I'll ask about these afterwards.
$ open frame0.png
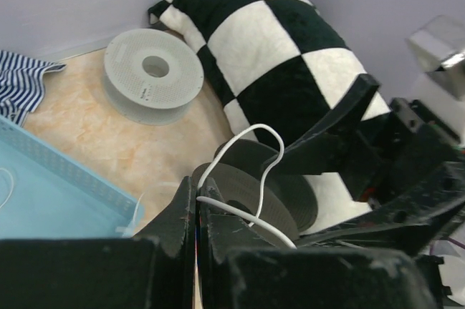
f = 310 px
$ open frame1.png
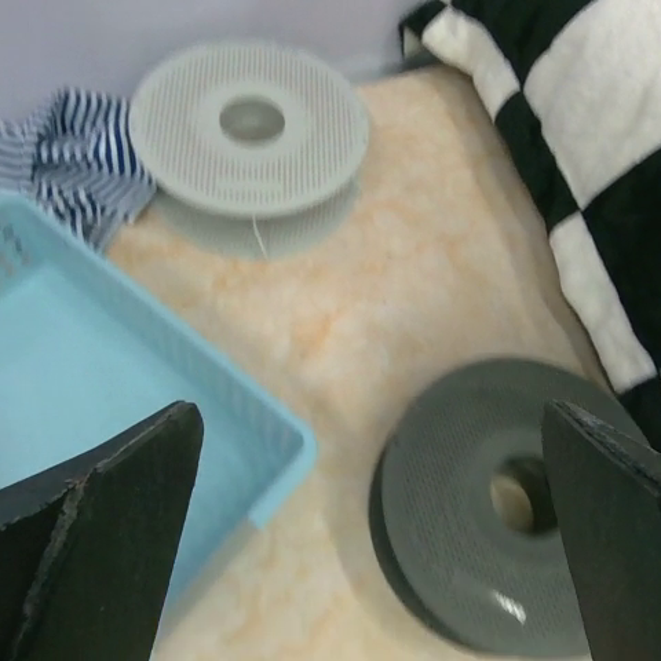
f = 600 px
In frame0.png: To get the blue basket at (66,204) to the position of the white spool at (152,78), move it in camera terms 128 mm to the right, 227 mm up and 96 mm forward.
